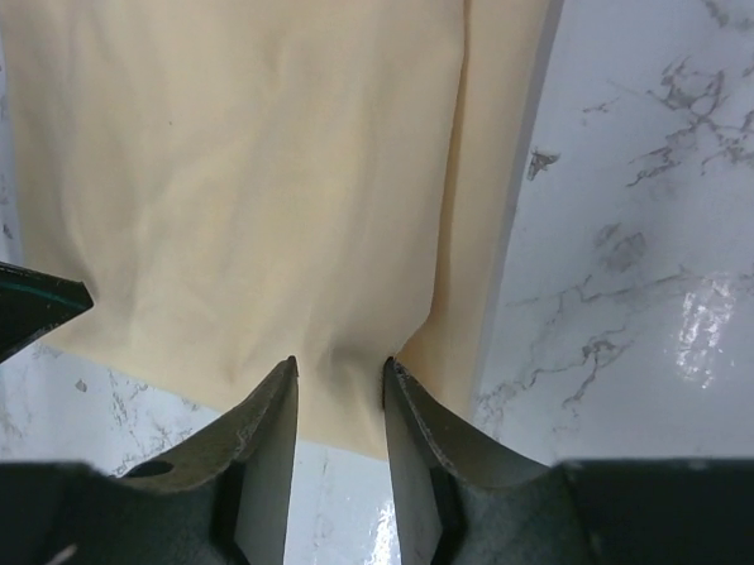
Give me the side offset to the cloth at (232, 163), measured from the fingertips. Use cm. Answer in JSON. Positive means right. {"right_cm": -3.9}
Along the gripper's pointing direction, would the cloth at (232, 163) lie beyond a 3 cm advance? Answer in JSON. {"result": true}
